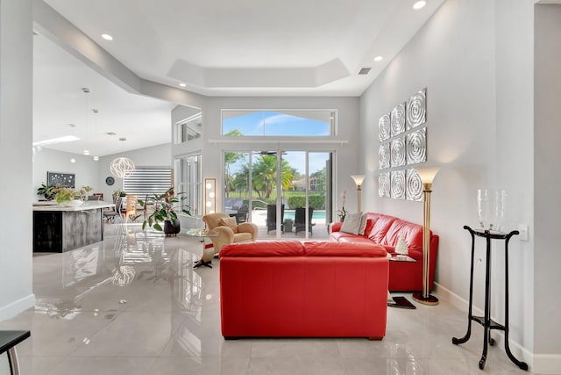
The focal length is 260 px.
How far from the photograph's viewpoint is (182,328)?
250cm

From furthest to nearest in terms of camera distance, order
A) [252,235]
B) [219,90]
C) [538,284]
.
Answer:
[219,90], [252,235], [538,284]

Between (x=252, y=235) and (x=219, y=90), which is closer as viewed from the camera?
(x=252, y=235)

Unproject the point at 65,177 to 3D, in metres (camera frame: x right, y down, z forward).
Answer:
(-8.91, -0.40, 10.94)

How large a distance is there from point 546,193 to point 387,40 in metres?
3.18

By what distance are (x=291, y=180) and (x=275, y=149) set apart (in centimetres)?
86

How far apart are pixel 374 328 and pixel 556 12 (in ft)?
9.12

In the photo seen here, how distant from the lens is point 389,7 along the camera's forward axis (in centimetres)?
347

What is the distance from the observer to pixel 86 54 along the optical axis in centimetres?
405

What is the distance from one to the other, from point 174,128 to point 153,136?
139 inches

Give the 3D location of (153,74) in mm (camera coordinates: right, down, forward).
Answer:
(-2583, -2306, 5387)

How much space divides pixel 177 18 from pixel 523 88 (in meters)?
4.25

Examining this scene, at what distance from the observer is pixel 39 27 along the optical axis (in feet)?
10.8

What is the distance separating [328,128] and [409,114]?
2.76 meters

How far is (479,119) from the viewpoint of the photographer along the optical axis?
8.95ft

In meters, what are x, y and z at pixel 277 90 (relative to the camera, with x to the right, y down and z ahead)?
(-0.07, -2.20, 6.03)

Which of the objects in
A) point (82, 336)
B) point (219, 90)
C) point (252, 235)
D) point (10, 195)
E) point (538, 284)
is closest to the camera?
point (538, 284)

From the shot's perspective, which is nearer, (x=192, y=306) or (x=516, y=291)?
(x=516, y=291)

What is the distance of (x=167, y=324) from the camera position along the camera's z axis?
256 centimetres

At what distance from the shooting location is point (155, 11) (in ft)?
12.3

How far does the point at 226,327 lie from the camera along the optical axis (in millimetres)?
2266

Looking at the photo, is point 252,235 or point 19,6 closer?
point 19,6

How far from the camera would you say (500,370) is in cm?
194
